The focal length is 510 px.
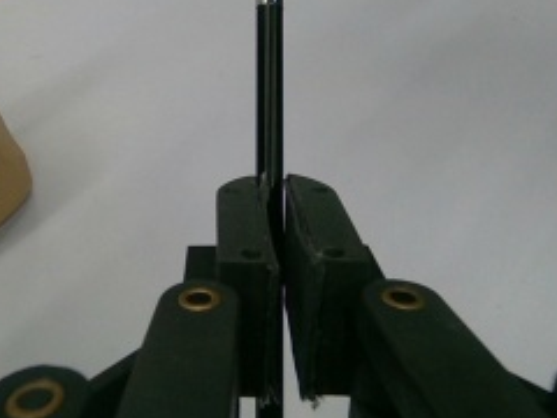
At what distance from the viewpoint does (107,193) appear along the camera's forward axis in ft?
0.807

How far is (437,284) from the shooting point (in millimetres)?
224

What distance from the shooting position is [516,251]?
234 millimetres

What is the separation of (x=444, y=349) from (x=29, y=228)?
22.6 cm

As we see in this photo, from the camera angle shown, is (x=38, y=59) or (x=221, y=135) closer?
(x=221, y=135)

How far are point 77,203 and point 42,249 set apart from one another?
2.9 cm

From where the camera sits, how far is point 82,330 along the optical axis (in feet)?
0.668

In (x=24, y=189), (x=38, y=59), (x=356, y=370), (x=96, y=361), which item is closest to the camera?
(x=356, y=370)

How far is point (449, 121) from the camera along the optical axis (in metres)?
0.282

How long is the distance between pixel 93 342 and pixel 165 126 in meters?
0.126

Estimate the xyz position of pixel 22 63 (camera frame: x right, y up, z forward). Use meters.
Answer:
(-0.166, 0.094, 0.306)

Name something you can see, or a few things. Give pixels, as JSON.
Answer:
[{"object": "thin brush", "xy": [268, 52]}]

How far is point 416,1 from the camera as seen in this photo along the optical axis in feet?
1.155

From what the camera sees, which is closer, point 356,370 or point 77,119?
point 356,370

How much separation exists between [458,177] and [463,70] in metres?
0.085

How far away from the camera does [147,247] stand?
229mm

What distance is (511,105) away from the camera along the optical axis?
291 millimetres

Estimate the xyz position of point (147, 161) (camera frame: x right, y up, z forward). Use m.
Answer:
(-0.070, 0.025, 0.260)
